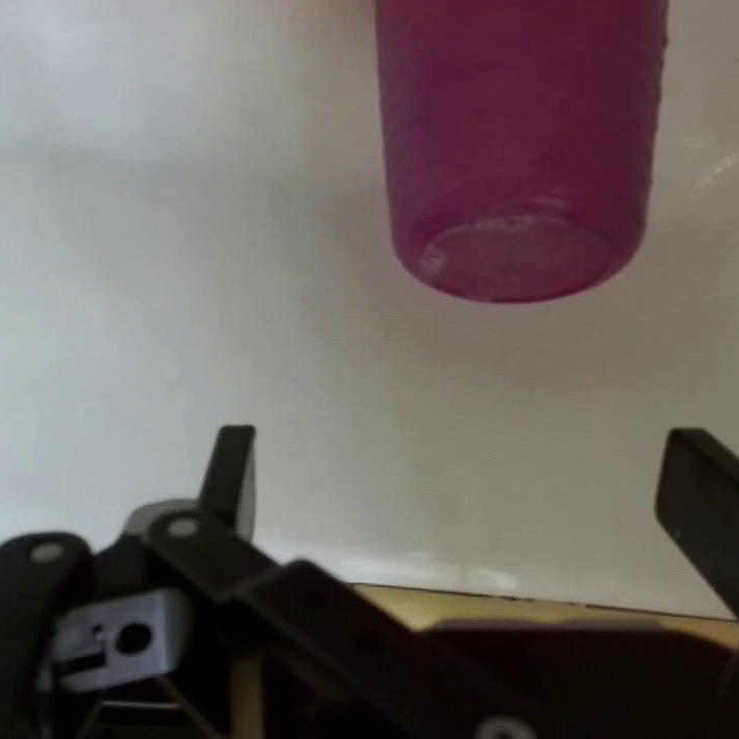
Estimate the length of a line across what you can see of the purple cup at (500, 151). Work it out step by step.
True span ≈ 6.0 cm
Edge pixels: (383, 151), (653, 151)
Span in the image = 653 - 383 = 270 px
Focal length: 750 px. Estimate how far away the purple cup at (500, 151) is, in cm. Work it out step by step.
Distance = focal length * true span / span in the image = 750 * 6.0 / 270 = 16.7 cm
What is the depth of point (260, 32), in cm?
22.4
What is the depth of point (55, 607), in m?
0.096
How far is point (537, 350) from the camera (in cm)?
25.8
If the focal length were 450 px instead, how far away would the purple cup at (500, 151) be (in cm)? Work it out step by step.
Distance = focal length * true span / span in the image = 450 * 6.0 / 270 = 10.0 cm
